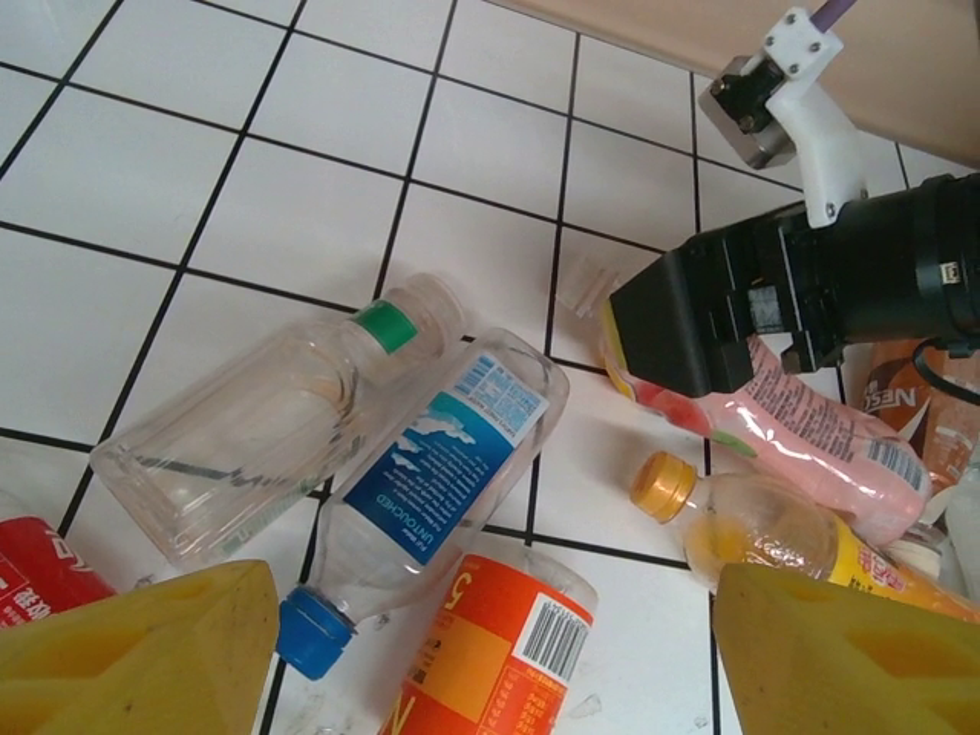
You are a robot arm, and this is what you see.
Question: Which side of the gold cap at 665,481 needs a block so the bottle at 409,509 can't slide sideways into it, right or left, from the camera's view?
a: right
b: left
Answer: b: left

Question: To find the bottle at 409,509 in the image after spotting the gold cap at 665,481, should I look right or left?
a: right
b: left
Answer: b: left

